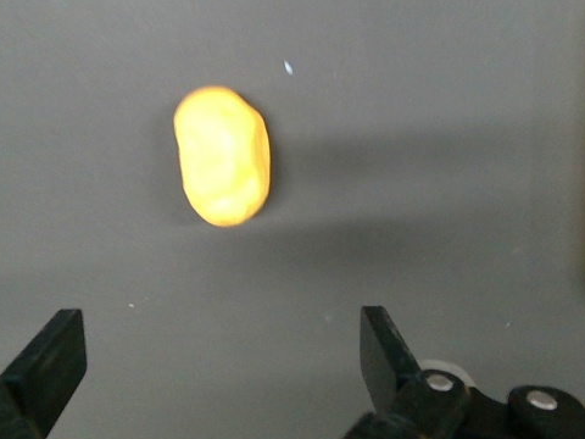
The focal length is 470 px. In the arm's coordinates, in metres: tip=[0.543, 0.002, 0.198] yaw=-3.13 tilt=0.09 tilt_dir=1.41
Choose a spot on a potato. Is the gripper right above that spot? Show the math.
Potato: at (221, 157)
Going straight down, the gripper lands at: (241, 211)
Offset right in the picture ≈ -0.013 m
Offset up in the picture ≈ 0.038 m
Picture right, in the arm's axes = (cos(yaw), sin(yaw)) = (cos(-3.13), sin(-3.13)) = (-1.000, -0.012)
Picture up, in the arm's axes = (-sin(yaw), cos(yaw)) = (0.012, -1.000)
Move = offset right · picture right + offset up · picture up = -0.013 · (-1.000, -0.012) + 0.038 · (0.012, -1.000) = (0.013, -0.038) m
Target = tip + move = (0.543, 0.002) + (0.013, -0.038) = (0.556, -0.036) m
Distance to move = √(0.013² + (-0.038)²) = 0.040 m
Lined up (within 0.02 m)? 0.040 ≥ 0.02, so no
